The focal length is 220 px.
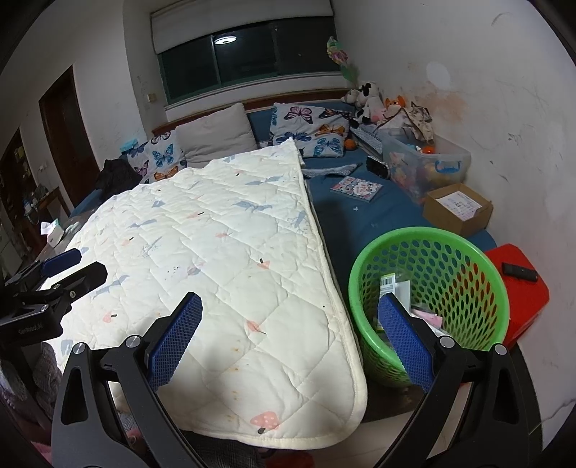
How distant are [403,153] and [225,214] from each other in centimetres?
83.0

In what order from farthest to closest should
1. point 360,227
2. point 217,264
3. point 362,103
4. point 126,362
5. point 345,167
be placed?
1. point 362,103
2. point 345,167
3. point 360,227
4. point 217,264
5. point 126,362

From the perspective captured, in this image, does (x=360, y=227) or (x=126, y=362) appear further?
(x=360, y=227)

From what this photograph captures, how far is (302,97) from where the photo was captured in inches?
70.43

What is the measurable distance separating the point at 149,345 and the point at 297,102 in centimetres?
202.4

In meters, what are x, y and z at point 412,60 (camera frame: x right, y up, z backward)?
(0.705, 0.994, -0.841)

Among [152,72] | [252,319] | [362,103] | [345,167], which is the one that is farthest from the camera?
[152,72]

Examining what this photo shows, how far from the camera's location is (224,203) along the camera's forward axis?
1.502ft

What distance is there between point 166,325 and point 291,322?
16.9cm

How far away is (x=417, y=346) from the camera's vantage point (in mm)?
67

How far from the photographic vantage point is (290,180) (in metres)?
0.488

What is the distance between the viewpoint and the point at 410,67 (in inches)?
35.07

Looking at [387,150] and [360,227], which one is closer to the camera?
[360,227]

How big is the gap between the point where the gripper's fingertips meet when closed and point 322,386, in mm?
115

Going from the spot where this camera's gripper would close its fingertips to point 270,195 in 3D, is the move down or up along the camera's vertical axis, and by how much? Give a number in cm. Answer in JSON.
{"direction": "up", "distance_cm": 11.2}

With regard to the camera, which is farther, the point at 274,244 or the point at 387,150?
the point at 387,150

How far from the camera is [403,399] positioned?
31.2 cm

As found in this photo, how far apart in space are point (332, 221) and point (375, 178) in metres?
0.444

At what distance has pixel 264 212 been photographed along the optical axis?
40.8 cm

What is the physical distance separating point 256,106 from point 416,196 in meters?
1.626

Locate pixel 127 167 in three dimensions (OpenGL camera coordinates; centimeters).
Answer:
(-145.9, 57.8, -153.1)

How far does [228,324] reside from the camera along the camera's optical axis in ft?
0.764

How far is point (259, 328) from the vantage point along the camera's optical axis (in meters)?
0.225

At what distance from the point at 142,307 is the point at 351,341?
283 mm

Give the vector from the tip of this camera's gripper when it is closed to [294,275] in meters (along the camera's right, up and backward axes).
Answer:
(0.005, -0.019, -0.149)

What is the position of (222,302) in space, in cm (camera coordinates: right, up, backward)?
(-8.4, -8.7, -25.9)

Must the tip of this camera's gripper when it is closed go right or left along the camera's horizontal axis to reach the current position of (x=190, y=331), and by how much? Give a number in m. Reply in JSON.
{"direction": "left", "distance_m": 0.050}
